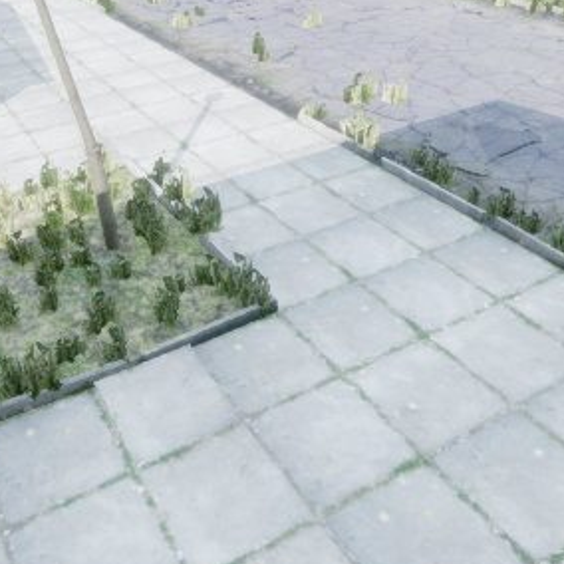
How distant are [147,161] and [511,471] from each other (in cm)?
628

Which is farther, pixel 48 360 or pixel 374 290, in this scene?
pixel 374 290

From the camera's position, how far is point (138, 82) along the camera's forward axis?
1191 cm

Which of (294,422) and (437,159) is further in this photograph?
(437,159)

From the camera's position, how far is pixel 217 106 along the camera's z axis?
10.9 meters

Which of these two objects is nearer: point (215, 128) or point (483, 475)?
point (483, 475)

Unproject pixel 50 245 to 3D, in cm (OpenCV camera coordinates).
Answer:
(-255, -42, 671)

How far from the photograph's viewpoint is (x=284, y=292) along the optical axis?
6.81 meters

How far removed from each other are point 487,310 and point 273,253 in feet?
7.57

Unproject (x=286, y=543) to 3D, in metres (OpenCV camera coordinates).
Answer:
(0.00, 1.76, 4.62)

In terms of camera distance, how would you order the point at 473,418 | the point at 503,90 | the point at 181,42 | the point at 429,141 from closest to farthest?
the point at 473,418, the point at 429,141, the point at 503,90, the point at 181,42

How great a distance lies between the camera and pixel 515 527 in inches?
191

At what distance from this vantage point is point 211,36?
14440 mm

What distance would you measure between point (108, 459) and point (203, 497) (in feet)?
2.72

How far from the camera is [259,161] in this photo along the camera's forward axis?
9227 mm

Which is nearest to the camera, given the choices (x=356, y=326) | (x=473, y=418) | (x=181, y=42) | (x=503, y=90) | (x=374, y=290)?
(x=473, y=418)

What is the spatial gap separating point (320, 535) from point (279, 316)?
90.8 inches

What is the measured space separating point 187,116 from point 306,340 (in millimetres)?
5809

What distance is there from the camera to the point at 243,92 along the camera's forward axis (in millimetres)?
11505

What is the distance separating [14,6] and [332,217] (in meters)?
14.3

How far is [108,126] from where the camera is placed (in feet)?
33.5

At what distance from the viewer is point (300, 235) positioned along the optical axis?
7.69 m

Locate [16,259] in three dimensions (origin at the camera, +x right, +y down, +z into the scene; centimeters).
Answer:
(-307, -27, 700)
